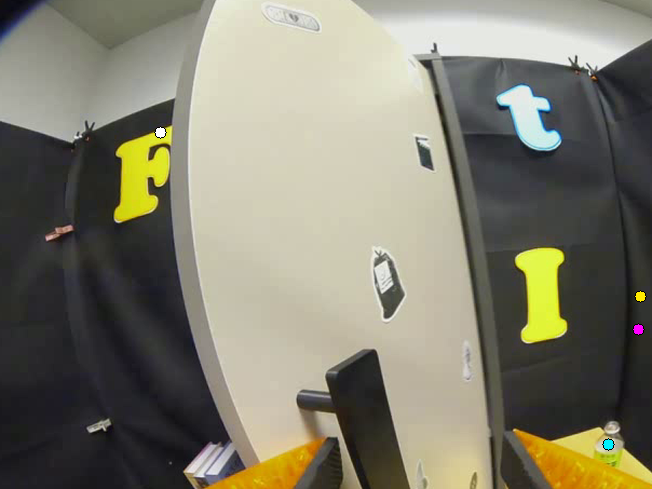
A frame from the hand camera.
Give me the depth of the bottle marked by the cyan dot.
16.2 in.

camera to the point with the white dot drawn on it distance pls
35.4 in.

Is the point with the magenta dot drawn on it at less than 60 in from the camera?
Yes.

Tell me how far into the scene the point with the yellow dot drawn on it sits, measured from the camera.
30.4 in.

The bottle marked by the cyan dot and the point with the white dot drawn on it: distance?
55.0 in.

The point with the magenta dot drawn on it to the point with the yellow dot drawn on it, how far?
5.2 in.

